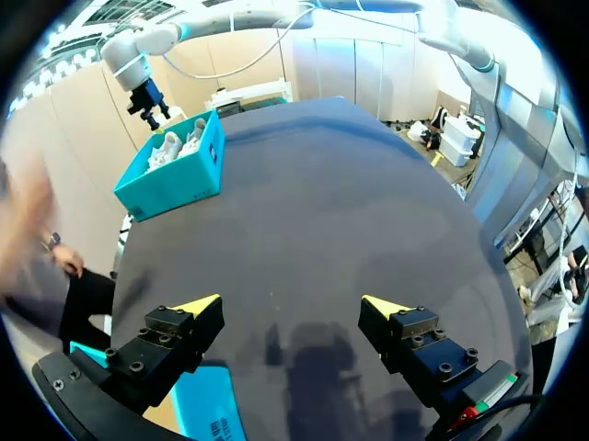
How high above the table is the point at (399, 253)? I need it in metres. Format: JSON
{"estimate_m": 0.000}
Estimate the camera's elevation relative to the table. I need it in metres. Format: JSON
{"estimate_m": 0.313}
